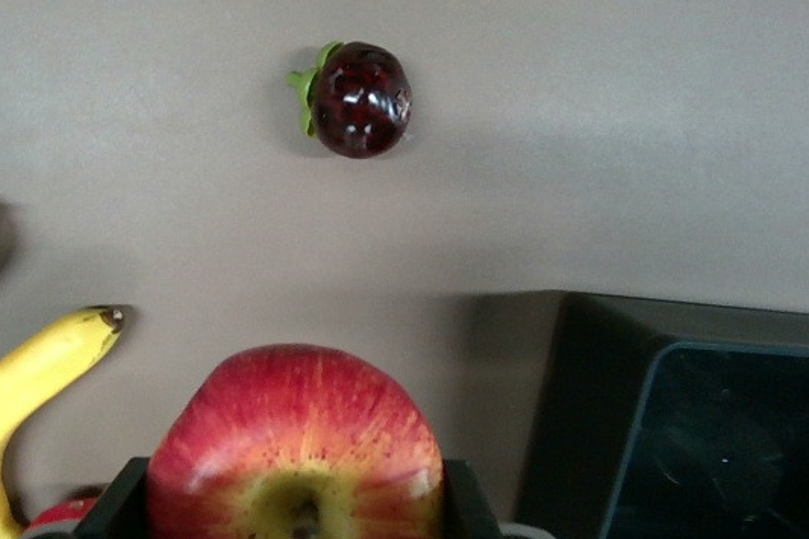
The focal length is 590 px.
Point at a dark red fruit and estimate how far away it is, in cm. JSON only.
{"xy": [362, 90], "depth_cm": 30.5}
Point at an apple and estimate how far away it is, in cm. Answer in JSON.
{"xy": [294, 476], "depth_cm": 12.6}
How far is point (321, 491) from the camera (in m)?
0.126
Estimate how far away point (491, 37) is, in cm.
35.2
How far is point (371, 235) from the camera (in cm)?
37.6
